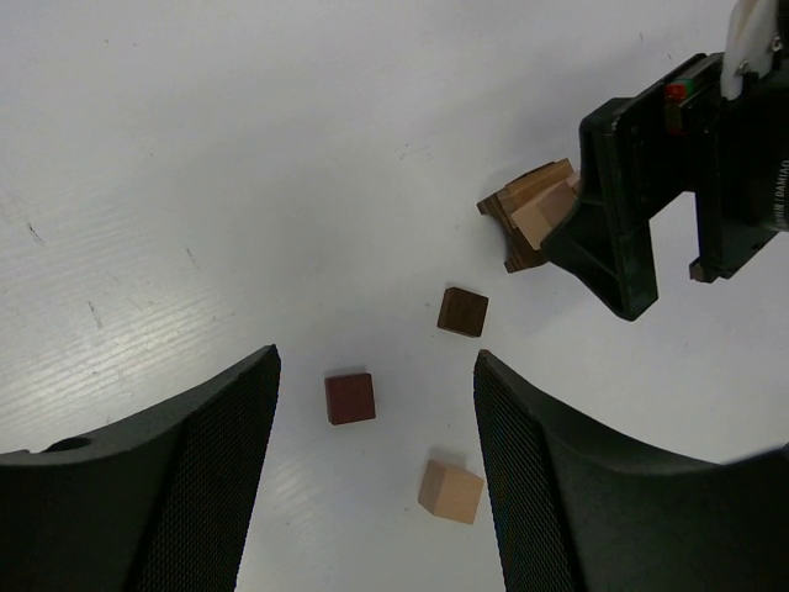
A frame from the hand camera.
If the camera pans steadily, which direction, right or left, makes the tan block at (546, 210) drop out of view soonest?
left

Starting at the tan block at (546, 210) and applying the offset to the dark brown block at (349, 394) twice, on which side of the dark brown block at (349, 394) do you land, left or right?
left

